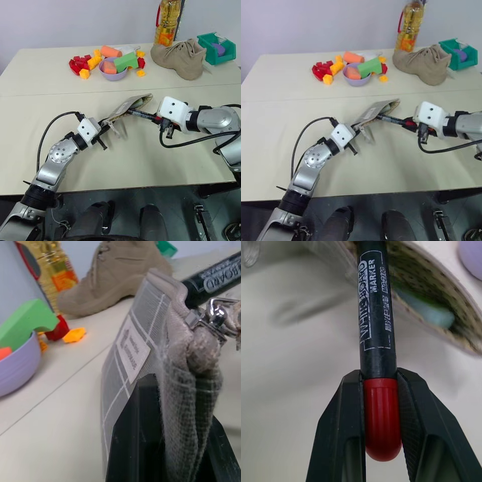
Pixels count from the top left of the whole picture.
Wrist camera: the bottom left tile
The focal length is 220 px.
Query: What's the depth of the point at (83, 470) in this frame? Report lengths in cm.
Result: 16.1 cm
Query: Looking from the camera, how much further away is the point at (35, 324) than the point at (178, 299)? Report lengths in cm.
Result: 26.9 cm
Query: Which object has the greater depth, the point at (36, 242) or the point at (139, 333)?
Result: the point at (36, 242)
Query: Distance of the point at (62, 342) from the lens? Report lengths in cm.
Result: 41.9 cm
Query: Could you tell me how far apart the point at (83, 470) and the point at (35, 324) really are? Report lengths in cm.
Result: 25.4 cm
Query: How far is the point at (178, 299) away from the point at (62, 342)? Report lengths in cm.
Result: 36.2 cm
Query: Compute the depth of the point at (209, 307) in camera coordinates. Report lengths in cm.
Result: 6.0 cm
